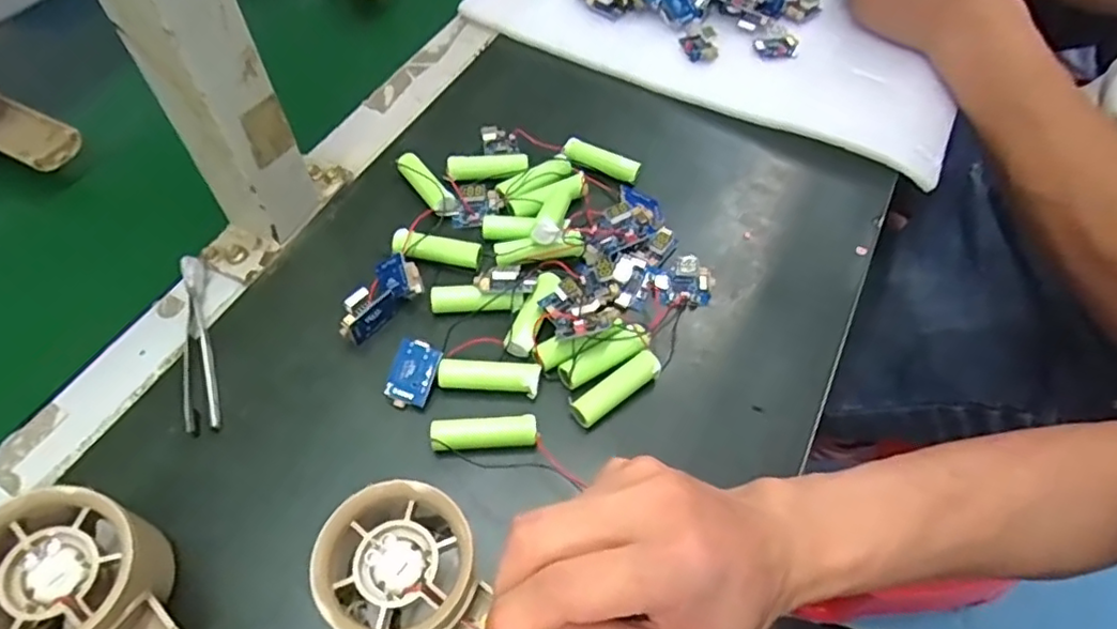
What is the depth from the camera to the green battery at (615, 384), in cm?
33.1
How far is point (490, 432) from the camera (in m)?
0.308
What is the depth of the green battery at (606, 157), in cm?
41.4
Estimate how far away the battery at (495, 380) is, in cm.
33.1
